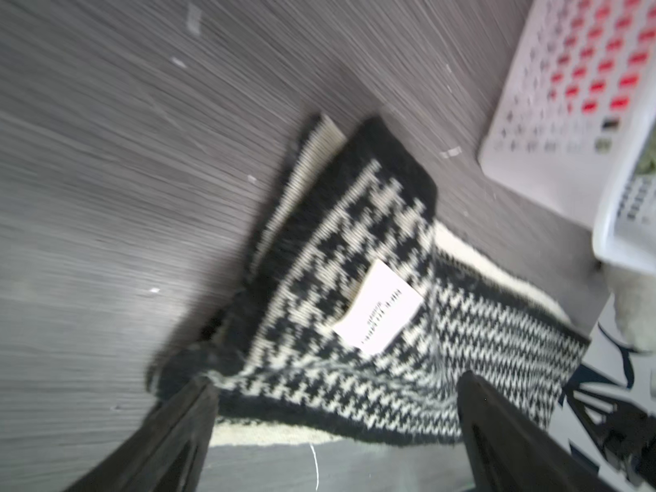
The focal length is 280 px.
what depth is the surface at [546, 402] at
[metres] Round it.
roughly 0.54 metres
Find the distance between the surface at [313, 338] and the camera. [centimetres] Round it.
roughly 16 centimetres
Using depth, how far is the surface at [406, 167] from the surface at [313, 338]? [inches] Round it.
roughly 4 inches
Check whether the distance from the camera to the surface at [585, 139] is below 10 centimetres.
no
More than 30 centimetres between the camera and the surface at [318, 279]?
no
